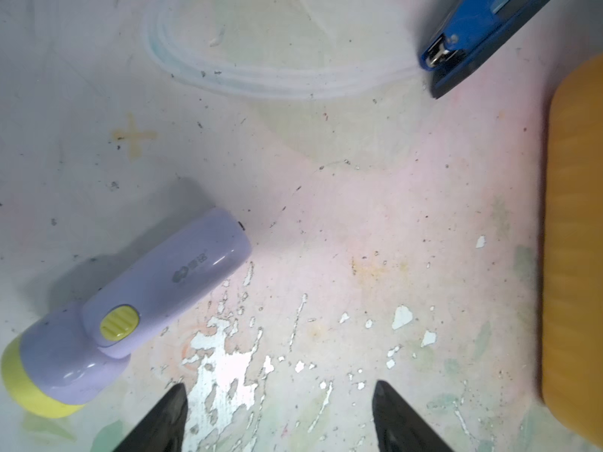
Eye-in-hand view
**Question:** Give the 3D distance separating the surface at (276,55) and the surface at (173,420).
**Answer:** around 0.192m

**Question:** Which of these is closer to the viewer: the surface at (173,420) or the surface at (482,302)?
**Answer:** the surface at (173,420)

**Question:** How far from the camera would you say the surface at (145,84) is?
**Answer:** around 0.146m

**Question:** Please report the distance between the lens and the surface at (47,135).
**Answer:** around 0.129m

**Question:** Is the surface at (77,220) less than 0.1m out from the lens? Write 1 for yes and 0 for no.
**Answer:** 0

